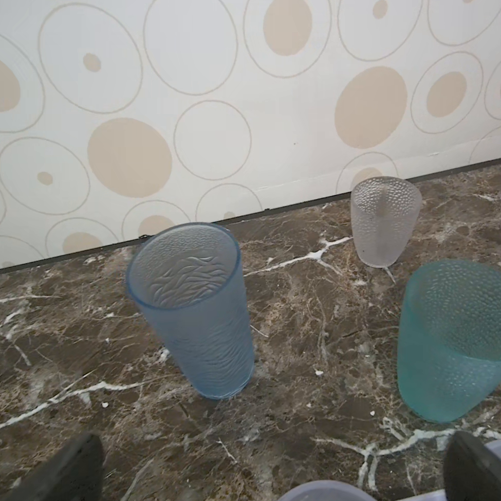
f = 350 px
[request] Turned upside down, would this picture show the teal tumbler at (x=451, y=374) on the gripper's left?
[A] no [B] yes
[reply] [B]
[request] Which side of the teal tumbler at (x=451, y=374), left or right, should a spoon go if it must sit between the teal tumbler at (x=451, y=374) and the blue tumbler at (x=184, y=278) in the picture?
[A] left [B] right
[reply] [A]
